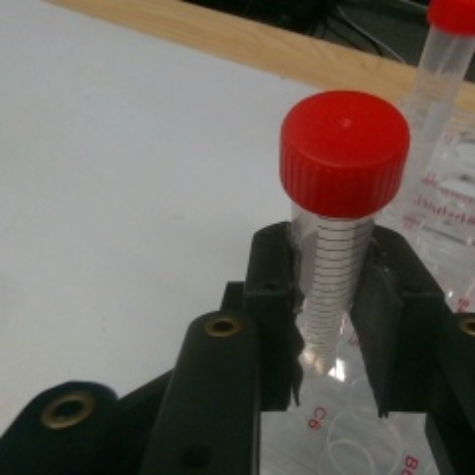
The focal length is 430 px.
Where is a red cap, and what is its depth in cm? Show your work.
Pixel: (345, 129)
Endpoints: (345, 92), (345, 216)
Size in the image = 216 - 92 = 124 px
Physical size ≈ 1.7 cm
Depth = focal length × physical size / size in the image = 430 × 1.7 / 124 = 5.9 cm
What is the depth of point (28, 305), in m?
0.21
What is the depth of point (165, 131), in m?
0.29
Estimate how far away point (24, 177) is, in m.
0.26
